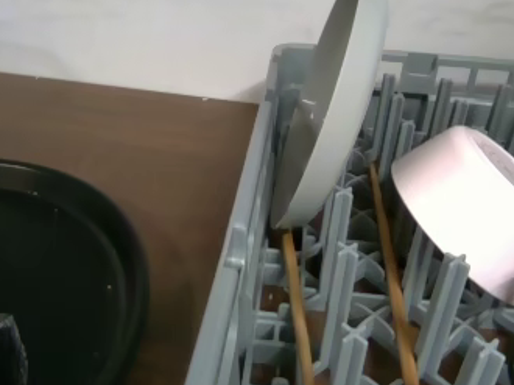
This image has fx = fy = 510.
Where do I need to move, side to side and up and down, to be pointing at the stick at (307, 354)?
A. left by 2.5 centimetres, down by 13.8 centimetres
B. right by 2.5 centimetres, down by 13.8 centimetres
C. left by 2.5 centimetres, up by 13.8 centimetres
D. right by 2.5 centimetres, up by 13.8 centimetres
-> B
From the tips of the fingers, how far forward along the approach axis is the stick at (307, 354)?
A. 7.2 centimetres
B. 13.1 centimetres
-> B
